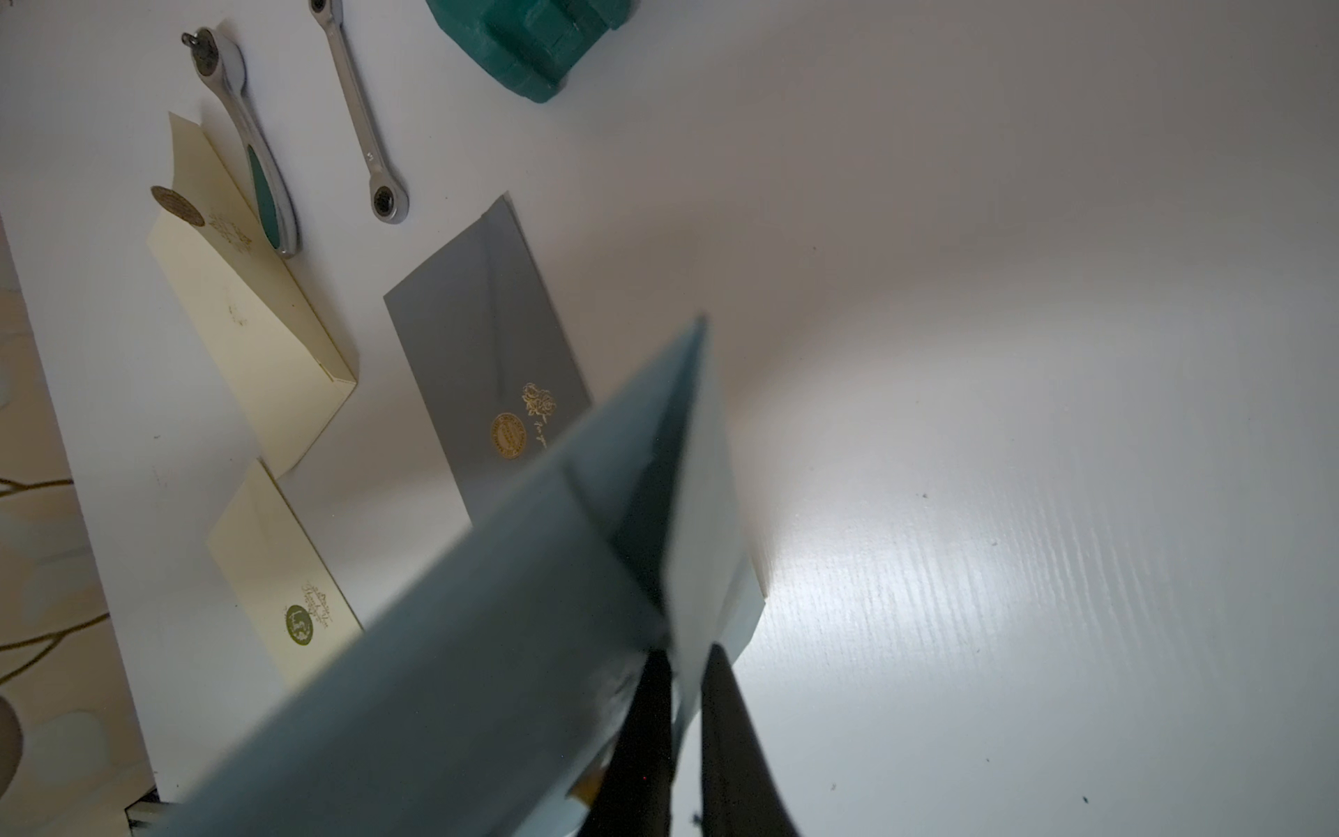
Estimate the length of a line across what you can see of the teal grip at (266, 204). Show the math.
Actual size ≈ 6.5 cm
Opposite edges: (256, 155), (275, 248)
Apparent size = sqrt((275 - 256)^2 + (248 - 155)^2) = 95 px
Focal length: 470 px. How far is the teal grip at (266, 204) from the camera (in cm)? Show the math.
Distance = focal length * actual size / apparent size = 470 * 6.5 / 95 = 32.2 cm
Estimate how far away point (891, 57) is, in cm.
19.4
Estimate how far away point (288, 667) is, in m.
0.380
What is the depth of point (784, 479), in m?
0.225
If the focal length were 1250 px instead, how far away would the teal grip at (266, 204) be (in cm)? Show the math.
Distance = focal length * actual size / apparent size = 1250 * 6.5 / 95 = 85.5 cm
